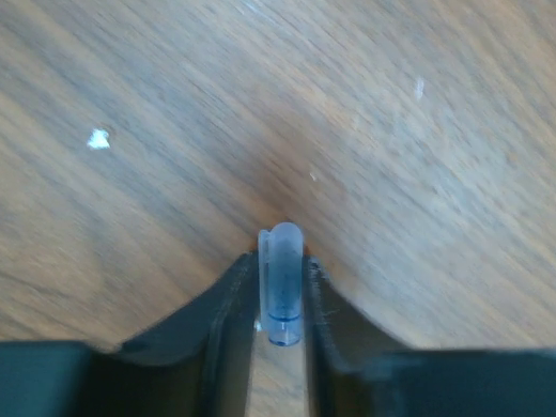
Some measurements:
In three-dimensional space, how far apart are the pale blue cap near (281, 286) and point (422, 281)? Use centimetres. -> About 5.2 cm apart.
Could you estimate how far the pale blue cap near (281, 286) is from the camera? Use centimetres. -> About 14.1 cm from the camera.
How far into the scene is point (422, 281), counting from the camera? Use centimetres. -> Somewhere near 14.9 cm.
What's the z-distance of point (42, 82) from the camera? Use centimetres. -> About 13.7 cm from the camera.
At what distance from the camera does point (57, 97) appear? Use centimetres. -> Close to 13.8 cm.
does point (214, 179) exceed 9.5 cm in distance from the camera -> yes
